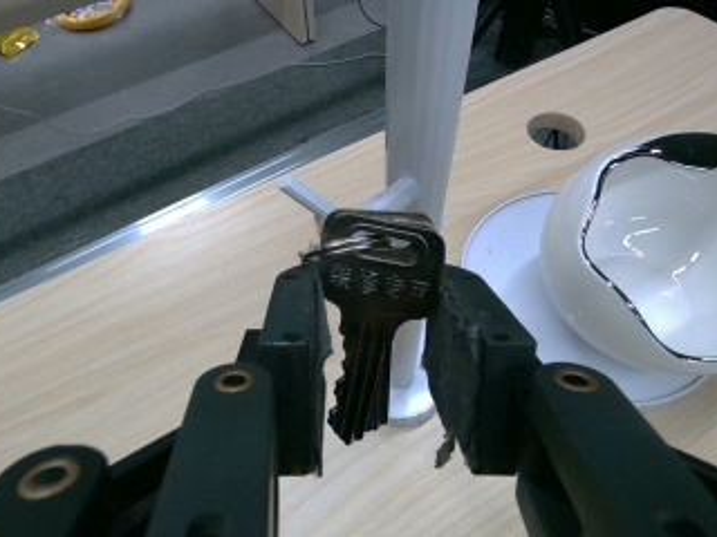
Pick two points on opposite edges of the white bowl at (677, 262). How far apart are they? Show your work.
Physical size ≈ 12.4 cm
Opposite edges: (675, 133), (675, 370)
Apparent size = 370 - 133 = 237 px
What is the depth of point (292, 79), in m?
1.489
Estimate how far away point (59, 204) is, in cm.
122.2
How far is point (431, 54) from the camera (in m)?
0.110
